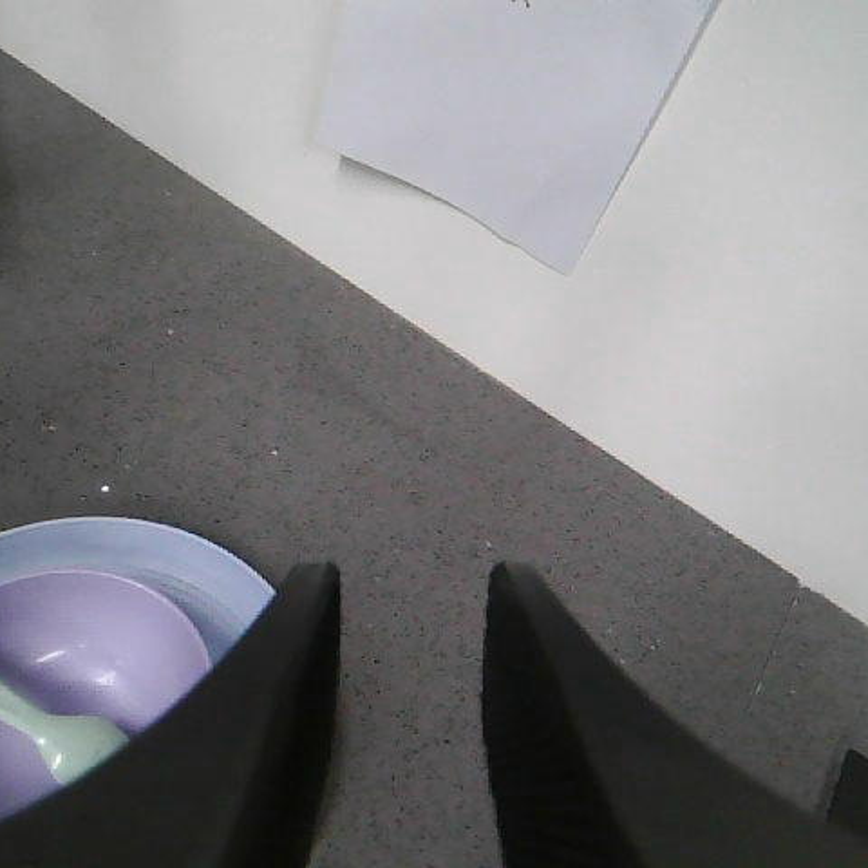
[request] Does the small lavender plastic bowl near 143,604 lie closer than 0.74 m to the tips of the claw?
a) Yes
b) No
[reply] a
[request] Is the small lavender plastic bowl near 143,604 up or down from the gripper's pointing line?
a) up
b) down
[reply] b
